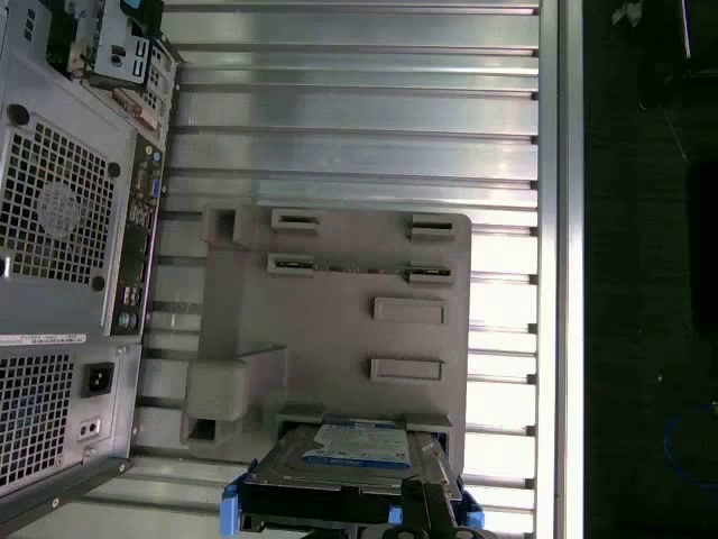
The spot at pixel 686,252 has a depth from the camera of 117.5 cm.
The spot at pixel 164,437 has a depth from the camera of 35.3 cm.
The spot at pixel 192,303 has a depth from the camera of 35.3 cm.
The spot at pixel 654,231 has a depth from the camera of 117.6 cm.
The spot at pixel 284,343 has a depth from the camera of 34.7 cm.
